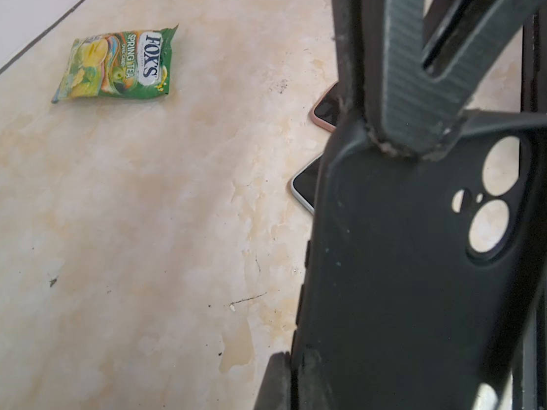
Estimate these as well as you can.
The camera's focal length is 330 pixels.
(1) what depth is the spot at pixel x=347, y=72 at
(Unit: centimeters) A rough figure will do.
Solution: 7 cm
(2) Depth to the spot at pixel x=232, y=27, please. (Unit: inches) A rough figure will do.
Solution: 20 in
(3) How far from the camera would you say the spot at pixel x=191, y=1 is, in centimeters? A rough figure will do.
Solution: 55 cm
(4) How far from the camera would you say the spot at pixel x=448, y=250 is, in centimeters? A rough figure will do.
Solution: 9 cm
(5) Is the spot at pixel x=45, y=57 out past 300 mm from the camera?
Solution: yes
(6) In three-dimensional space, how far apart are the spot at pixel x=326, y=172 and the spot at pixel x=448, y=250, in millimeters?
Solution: 44 mm
